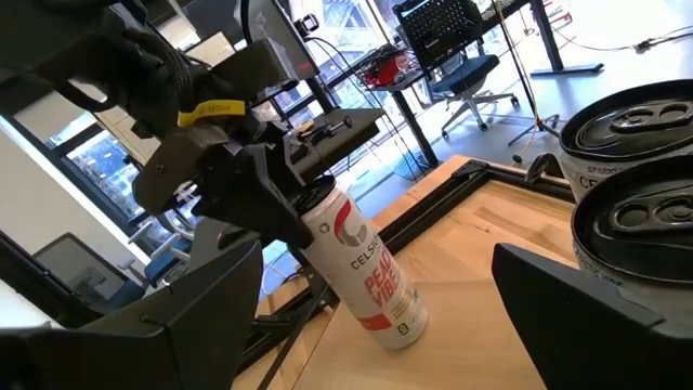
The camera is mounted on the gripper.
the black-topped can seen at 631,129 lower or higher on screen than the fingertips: Higher
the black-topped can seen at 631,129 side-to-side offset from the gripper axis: Right by 10 centimetres
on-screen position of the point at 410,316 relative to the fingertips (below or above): Below
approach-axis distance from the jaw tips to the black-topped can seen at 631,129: 4 centimetres
